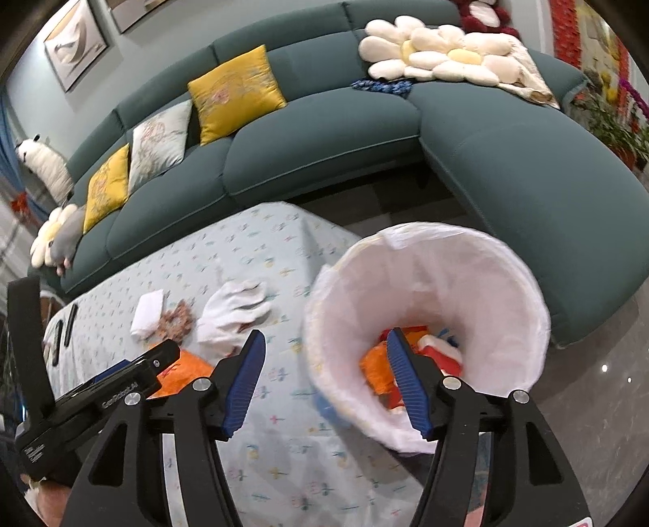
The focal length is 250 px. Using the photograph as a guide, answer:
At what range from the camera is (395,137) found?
2.309 feet

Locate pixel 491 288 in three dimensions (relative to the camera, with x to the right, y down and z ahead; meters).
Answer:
(0.211, 0.021, 0.271)

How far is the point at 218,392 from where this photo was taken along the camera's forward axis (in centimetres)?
7.6

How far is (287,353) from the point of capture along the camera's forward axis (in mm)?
272

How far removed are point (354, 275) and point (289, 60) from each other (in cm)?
119.4

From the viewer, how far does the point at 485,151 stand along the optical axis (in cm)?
45.5

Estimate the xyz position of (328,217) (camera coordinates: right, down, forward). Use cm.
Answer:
(1.0, -22.4, 102.0)

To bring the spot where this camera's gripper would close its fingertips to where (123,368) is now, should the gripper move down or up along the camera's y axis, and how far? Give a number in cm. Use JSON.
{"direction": "down", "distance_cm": 2.0}

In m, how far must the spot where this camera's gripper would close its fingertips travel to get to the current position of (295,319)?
0.171

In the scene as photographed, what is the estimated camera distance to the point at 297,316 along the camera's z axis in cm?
29.6

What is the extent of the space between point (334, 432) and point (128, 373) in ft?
0.628

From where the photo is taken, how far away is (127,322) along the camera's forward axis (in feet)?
1.260

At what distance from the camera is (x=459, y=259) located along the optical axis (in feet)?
0.956

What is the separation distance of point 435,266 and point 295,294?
0.191m

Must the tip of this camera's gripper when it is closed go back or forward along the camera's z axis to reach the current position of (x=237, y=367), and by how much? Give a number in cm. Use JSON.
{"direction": "back", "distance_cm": 3.8}

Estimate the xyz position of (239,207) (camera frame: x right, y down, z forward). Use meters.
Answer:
(-0.311, -0.232, 0.848)

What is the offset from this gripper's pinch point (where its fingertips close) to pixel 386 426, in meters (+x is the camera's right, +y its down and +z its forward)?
(0.050, 0.094, 0.052)

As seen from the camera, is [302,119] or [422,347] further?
[302,119]

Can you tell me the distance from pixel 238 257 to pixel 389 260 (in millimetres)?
232

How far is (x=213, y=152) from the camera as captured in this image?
85.7 centimetres

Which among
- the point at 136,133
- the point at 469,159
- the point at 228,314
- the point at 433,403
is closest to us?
the point at 433,403

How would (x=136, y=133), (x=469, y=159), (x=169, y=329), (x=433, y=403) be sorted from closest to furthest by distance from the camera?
1. (x=433, y=403)
2. (x=169, y=329)
3. (x=469, y=159)
4. (x=136, y=133)

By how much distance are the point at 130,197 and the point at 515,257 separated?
144.6 centimetres

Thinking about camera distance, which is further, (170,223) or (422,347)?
(170,223)

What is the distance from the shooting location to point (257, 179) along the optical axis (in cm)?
75.5

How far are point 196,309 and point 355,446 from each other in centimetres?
29.4

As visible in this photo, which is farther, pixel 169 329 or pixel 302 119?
pixel 302 119
